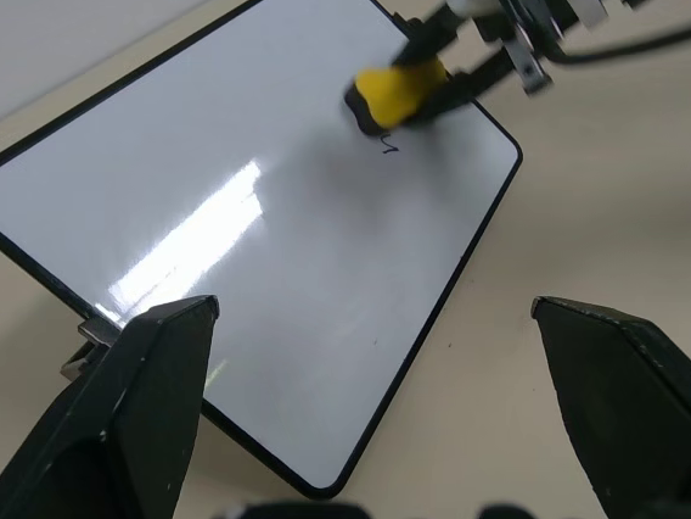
From the lens, the spot at <232, 414> is about 7.6 inches away.
From the lens, the drawings located at <388, 150> are about 11.2 inches away.
The range from the camera to the yellow eraser located at <397, 95> is 11.2 inches.
Taking depth into account, the spot at <291, 121> and the drawings located at <388, 150> are 2.4 inches apart.
Judging by eye, the spot at <202, 91> is 9.4 inches from the camera.
Between the spot at <490, 197> and the yellow eraser located at <397, 95>, the distance is 3.6 inches.
